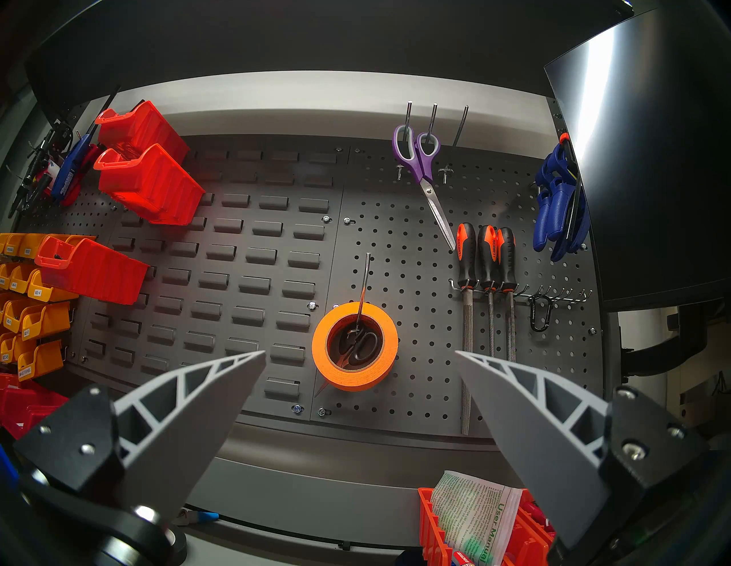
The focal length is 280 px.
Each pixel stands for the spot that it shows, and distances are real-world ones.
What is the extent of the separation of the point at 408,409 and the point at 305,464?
17.4cm

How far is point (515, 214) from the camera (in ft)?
1.540

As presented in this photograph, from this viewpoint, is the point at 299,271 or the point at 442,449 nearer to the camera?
the point at 442,449

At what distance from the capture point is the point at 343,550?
1.248 ft

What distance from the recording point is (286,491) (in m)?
0.329

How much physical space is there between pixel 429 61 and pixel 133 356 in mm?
787

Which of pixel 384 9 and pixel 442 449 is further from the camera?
pixel 384 9

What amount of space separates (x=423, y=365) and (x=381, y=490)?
17.5 centimetres

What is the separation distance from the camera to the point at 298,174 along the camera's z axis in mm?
503

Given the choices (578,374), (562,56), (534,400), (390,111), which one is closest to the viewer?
(534,400)

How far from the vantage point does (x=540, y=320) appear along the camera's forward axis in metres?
0.414

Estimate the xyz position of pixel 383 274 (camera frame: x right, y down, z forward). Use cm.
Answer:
(3.7, -1.1, 44.5)

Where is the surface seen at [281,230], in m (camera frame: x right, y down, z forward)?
(-0.135, -0.085, 0.467)

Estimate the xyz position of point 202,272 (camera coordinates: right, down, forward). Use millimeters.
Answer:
(-268, -14, 454)

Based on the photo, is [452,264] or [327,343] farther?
[452,264]

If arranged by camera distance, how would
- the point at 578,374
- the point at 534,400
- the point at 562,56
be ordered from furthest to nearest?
the point at 578,374 → the point at 562,56 → the point at 534,400

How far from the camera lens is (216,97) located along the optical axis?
72.7 centimetres

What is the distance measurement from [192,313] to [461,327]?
0.430 m

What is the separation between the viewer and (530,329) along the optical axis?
411 mm

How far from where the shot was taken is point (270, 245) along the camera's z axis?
465mm

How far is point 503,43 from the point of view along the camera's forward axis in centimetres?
43.5

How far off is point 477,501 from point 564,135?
1.663 feet

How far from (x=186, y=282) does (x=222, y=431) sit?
44.6cm
